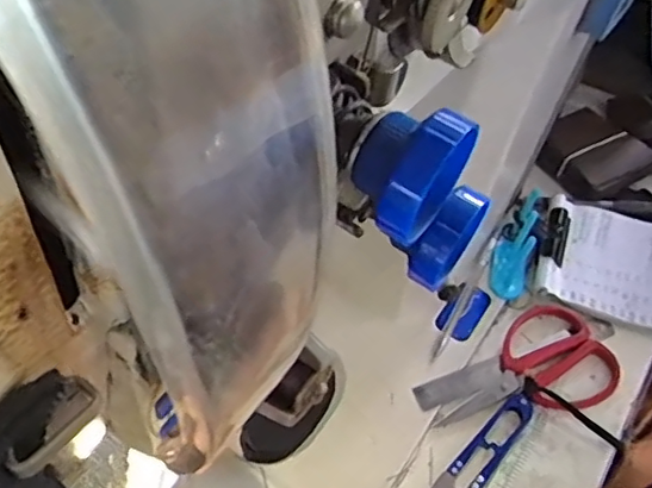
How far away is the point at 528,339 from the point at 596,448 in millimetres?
99

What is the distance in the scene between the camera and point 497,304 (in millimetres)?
558

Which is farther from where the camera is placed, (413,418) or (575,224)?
(575,224)

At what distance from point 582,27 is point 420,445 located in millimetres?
290

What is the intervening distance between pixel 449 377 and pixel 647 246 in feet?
0.754

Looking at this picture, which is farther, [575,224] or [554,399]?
[575,224]

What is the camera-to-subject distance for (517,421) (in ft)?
1.574

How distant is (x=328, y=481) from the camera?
0.443 m

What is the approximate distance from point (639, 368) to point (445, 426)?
16.7cm

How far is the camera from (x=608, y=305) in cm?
54.3

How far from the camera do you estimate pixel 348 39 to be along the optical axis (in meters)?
0.110

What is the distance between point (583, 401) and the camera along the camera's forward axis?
1.630 feet

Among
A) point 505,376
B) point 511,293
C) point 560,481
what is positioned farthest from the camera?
point 511,293

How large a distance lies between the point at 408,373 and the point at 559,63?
9.62 inches

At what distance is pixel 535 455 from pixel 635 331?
0.146 metres

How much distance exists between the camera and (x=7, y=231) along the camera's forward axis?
9.6 centimetres

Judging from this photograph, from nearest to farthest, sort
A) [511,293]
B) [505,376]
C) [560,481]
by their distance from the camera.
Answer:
[560,481]
[505,376]
[511,293]

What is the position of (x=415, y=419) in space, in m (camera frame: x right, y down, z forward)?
(0.064, 0.126, 0.482)

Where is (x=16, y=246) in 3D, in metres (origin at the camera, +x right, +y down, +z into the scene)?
(-0.044, 0.000, 0.098)

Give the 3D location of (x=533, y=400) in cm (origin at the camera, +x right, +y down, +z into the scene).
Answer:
(15.3, 11.6, 49.3)

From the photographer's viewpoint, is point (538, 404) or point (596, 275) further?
point (596, 275)

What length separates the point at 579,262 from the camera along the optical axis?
1.869 feet

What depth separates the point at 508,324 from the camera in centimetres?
54.2
